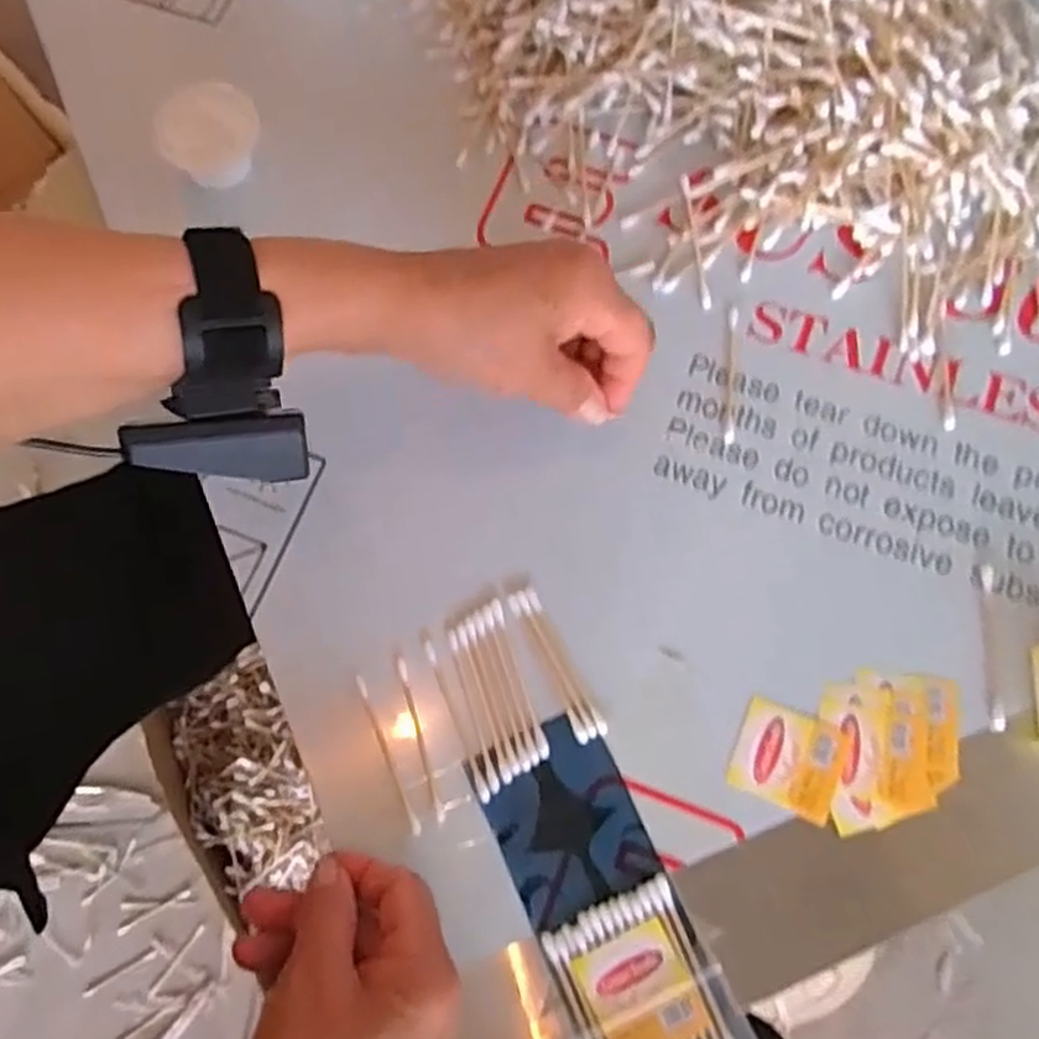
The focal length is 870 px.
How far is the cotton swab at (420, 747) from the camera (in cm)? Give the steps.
Edges: (398, 653), (439, 822)
Actual span ≈ 7.6 cm
Span in the image = √((439 − 398)² + (822 − 653)²) = 174 px
Distance from the camera = focal length × actual span ÷ span in the image = 870 × 7.6 ÷ 174 = 38.0 cm
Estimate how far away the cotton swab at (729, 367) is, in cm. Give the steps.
Edges: (732, 305), (727, 444)
Actual span ≈ 6.8 cm
Span in the image = √((732 − 727)² + (444 − 305)²) = 139 px
Distance from the camera = focal length × actual span ÷ span in the image = 870 × 6.8 ÷ 139 = 42.6 cm
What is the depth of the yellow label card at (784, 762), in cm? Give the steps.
Edges: (734, 744), (838, 779)
Actual span ≈ 4.7 cm
Span in the image = √((838 − 734)² + (779 − 744)²) = 110 px
Distance from the camera = focal length × actual span ÷ span in the image = 870 × 4.7 ÷ 110 = 37.2 cm
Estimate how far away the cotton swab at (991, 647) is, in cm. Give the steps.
Edges: (983, 562), (998, 732)
Actual span ≈ 7.5 cm
Span in the image = √((998 − 983)² + (732 − 562)²) = 171 px
Distance from the camera = focal length × actual span ÷ span in the image = 870 × 7.5 ÷ 171 = 38.2 cm
